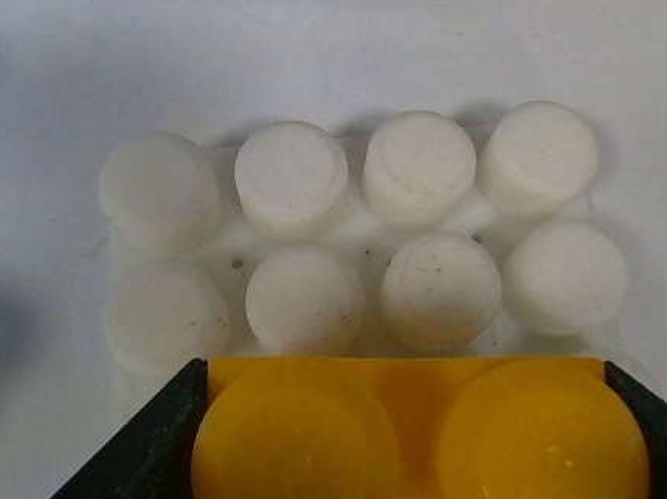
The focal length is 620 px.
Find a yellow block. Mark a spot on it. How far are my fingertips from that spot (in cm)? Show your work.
Where the fingertips would meet: pixel (402, 384), depth ≈ 10.2 cm
Yellow block: pixel (450, 464), depth ≈ 7.8 cm
Ahead = object depth − fingertip depth = 7.8 − 10.2 = -2.4 cm
Right of the fingertips ≈ 0.4 cm
Down from the fingertips ≈ 0.6 cm
Total distance = √(ahead² + right² + down²) = √((-2.4)² + 0.4² + 0.6²) = 2.5 cm
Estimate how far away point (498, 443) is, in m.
0.076
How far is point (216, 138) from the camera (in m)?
0.174
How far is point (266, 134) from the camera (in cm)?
14.8
